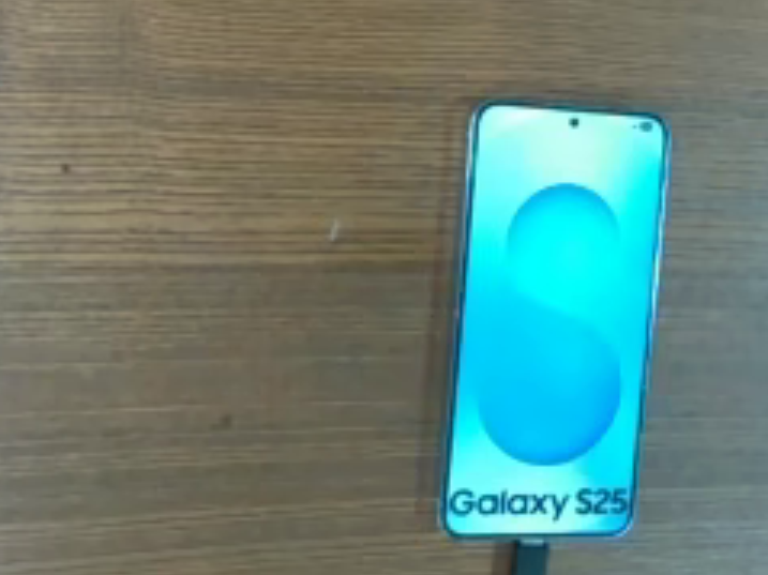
Give the true size of the phone along its longest axis. Measure in m.
Answer:
0.145
Give me the width of the phone, please. Measure in m.
Answer:
0.068
